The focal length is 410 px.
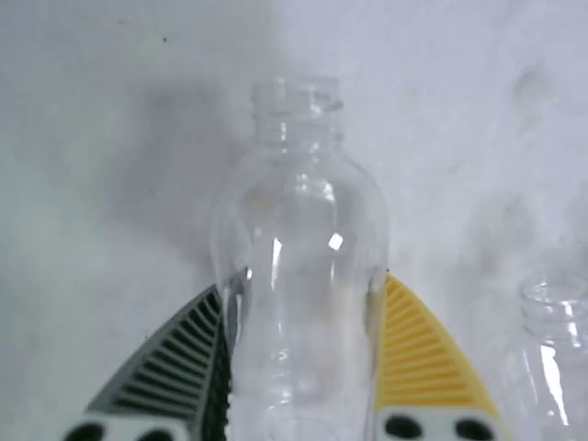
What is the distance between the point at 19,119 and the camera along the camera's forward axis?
0.119m

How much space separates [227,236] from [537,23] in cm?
11.8

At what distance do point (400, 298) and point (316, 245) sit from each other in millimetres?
31

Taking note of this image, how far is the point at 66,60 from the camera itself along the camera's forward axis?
11.7cm

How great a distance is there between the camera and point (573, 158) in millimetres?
136

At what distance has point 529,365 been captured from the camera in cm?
14.9

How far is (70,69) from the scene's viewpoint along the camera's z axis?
0.118 m

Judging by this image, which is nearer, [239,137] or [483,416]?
[483,416]

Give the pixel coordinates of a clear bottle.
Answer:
(299, 211)

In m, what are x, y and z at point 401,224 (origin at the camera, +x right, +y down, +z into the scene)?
(0.035, 0.001, 0.135)

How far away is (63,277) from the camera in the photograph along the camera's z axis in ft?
0.428

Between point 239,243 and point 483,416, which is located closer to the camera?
point 483,416

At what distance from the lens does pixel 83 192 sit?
125 mm

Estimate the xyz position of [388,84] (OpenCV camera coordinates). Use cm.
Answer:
(2.8, -4.1, 12.6)

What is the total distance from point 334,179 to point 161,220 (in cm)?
5.7

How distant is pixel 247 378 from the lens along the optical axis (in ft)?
0.423

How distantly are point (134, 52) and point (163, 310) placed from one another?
0.079 m

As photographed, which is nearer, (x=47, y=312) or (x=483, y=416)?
(x=483, y=416)
